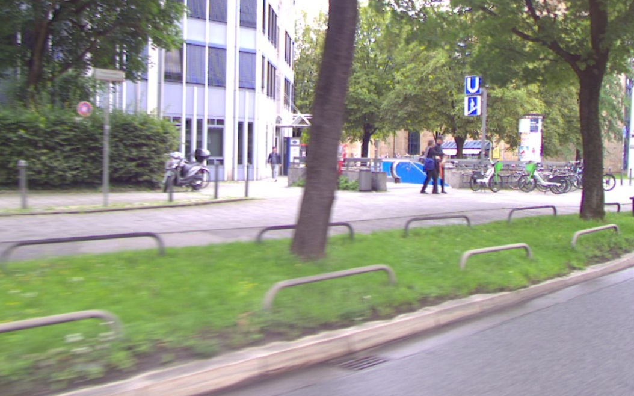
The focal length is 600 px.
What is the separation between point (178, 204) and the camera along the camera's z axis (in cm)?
1250

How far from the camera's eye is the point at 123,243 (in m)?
8.09

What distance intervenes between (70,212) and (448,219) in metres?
7.42

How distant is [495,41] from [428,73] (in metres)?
27.8

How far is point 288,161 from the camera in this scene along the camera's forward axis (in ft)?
130

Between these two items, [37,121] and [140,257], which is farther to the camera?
[37,121]

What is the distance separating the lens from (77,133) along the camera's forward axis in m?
16.0

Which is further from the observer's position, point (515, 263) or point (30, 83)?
point (30, 83)

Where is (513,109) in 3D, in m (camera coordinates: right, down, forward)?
(12.49, -5.49, 38.74)

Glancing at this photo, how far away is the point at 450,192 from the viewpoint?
19007 mm

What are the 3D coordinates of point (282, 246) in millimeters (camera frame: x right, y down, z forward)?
(-451, 593, 7705)

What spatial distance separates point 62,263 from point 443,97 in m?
36.2

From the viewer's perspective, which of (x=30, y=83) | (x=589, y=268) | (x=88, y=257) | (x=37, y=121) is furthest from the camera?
(x=30, y=83)

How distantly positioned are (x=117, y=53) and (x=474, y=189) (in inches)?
575

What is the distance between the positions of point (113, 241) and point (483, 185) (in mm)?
15700

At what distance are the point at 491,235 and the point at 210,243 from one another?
5.28m

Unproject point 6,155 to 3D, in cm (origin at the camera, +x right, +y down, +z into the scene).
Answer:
(-810, -106, 1509)

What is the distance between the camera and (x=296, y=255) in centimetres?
740

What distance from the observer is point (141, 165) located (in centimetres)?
1759

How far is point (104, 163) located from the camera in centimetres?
1668

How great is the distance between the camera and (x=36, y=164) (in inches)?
609

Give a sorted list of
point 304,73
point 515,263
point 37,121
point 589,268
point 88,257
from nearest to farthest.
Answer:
point 88,257
point 515,263
point 589,268
point 37,121
point 304,73

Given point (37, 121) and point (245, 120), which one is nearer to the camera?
point (37, 121)
